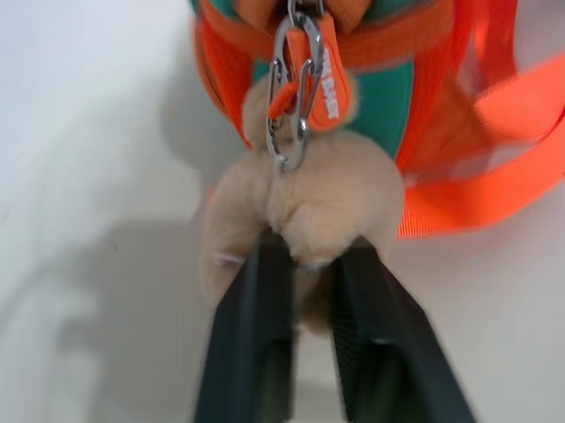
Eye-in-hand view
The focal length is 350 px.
distance camera the spot at 215,236
a) 2.1 inches
b) 6.3 inches
c) 3.7 inches
d) 1.2 inches
c)
What's the depth to the tan plush charm at 309,194?
a) 1.7 inches
b) 3.0 inches
c) 5.3 inches
b)
Please tell me the depth of the silver clip at 297,97 as seen from the camera.
a) 5.1 inches
b) 2.9 inches
b)
